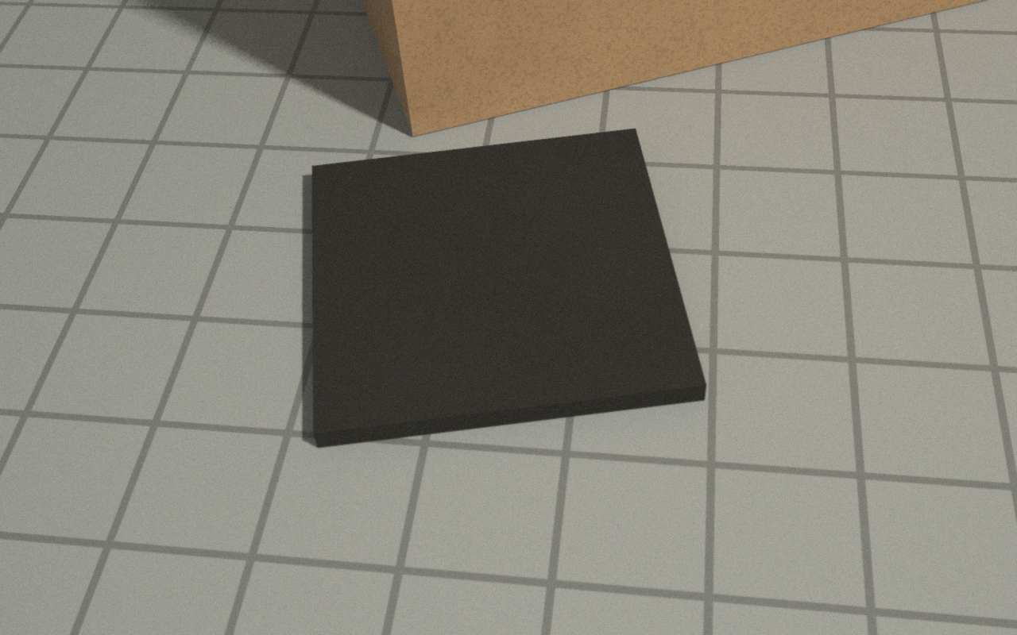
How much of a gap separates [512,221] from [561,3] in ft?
0.243

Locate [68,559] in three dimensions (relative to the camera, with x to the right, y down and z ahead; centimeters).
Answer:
(-11.3, 6.2, 30.4)

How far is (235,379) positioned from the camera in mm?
339

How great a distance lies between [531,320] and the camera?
0.338 m

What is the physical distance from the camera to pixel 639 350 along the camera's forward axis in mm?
329

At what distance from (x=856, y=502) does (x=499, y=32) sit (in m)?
0.184

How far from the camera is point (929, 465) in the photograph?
30.8cm

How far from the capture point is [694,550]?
296mm

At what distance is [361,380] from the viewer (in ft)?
1.074

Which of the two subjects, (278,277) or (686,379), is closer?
(686,379)

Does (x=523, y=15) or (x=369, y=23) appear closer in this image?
(x=523, y=15)

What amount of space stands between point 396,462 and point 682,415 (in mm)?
78

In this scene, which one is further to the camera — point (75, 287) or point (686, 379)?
point (75, 287)

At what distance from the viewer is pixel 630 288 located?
34.4 cm

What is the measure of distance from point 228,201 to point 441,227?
0.075 meters

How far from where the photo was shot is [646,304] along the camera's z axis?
33.9cm

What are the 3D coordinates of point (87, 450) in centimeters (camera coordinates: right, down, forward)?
(-11.6, 3.7, 32.6)

